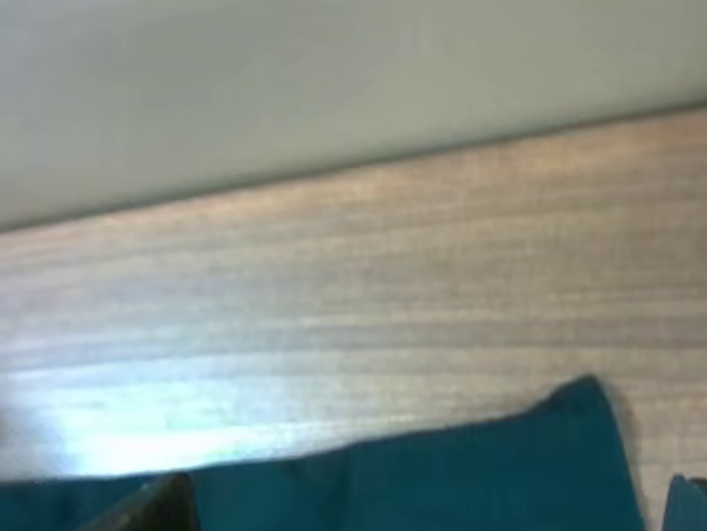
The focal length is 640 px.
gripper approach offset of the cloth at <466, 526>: 14.1 centimeters
